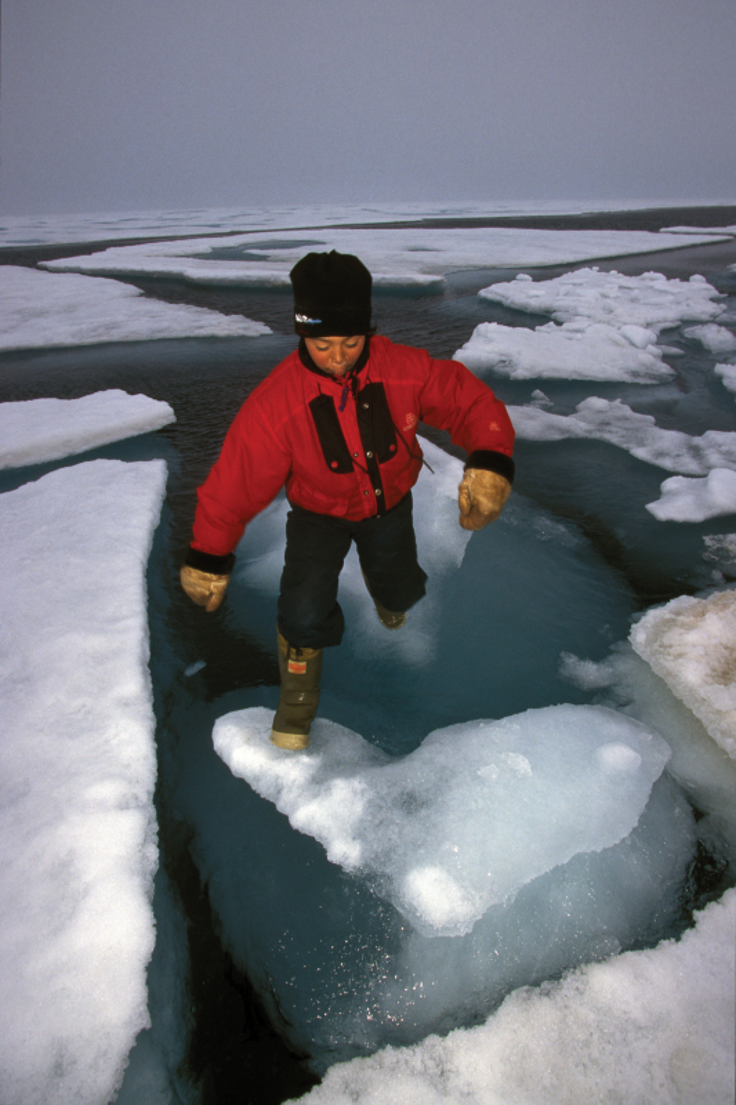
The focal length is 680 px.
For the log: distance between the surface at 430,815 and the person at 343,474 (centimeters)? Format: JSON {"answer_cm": 91.3}
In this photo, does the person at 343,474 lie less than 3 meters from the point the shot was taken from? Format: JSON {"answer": true}
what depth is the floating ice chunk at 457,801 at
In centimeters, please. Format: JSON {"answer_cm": 176.0}
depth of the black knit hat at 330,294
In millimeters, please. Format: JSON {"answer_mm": 1586}
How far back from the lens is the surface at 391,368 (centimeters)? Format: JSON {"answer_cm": 177.1}
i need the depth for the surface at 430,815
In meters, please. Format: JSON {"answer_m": 1.745}
